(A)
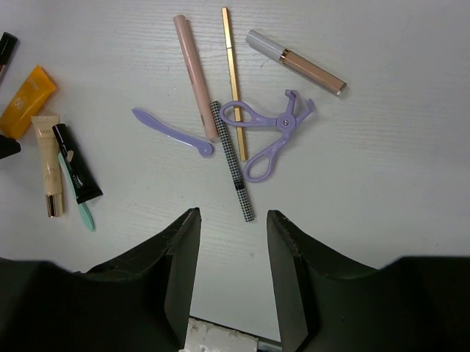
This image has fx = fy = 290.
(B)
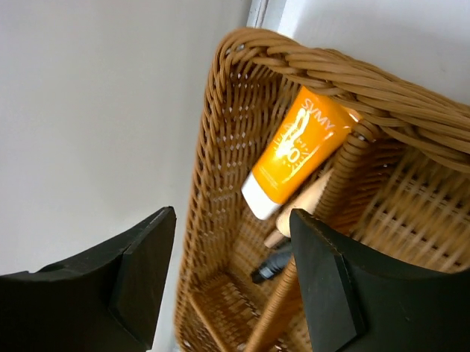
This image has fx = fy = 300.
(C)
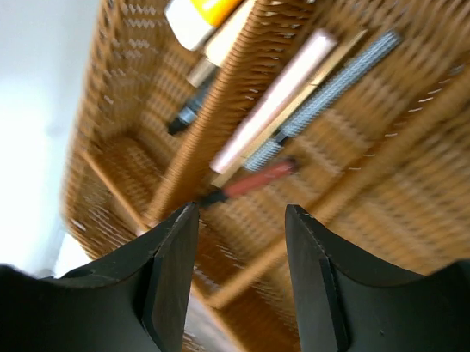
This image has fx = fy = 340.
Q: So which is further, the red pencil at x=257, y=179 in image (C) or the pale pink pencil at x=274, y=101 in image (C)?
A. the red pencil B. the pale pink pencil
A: A.
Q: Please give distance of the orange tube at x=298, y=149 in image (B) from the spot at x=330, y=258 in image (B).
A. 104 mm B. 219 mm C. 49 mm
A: A.
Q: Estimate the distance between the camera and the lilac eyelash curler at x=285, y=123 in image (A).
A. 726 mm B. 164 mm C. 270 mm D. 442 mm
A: C.
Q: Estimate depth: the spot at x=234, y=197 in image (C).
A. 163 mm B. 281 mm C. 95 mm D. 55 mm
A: B.
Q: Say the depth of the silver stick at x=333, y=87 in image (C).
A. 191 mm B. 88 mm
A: A.
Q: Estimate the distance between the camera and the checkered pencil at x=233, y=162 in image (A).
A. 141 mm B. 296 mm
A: B.
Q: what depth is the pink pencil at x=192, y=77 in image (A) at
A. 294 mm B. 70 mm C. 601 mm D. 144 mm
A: A.
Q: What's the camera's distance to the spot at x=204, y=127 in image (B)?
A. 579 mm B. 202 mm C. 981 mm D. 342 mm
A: B.
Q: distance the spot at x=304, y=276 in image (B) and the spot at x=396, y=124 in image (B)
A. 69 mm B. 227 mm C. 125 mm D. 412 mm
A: A.
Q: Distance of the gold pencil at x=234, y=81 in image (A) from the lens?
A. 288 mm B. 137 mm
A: A.
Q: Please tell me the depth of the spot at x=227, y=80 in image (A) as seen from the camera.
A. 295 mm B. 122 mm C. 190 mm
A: A.
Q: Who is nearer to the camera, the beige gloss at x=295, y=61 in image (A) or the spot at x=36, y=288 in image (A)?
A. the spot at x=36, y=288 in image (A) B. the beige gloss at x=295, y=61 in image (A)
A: A.
